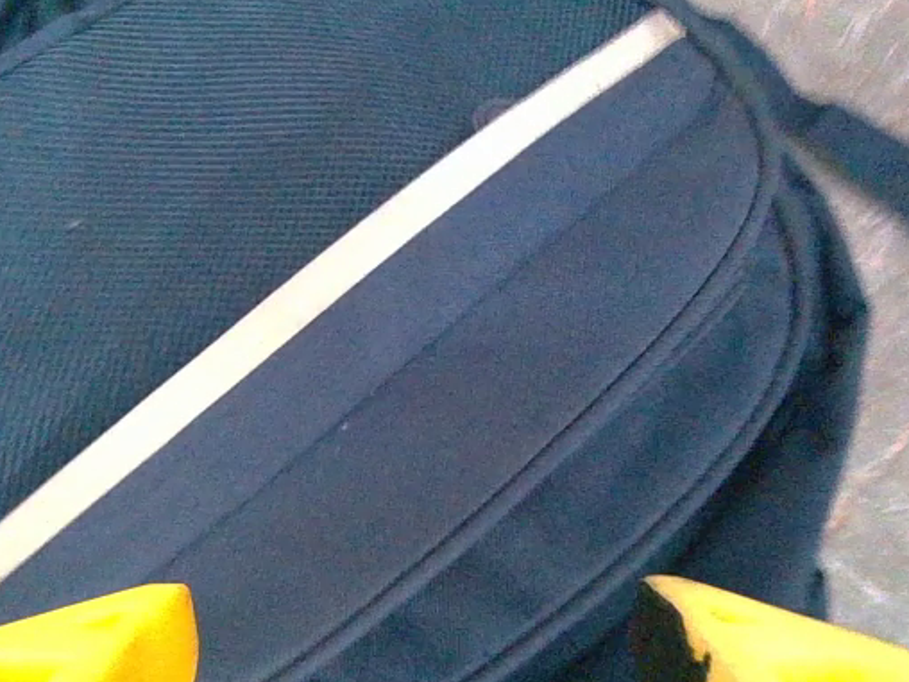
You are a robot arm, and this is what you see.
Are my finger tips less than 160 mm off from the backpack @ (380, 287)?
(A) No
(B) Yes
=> B
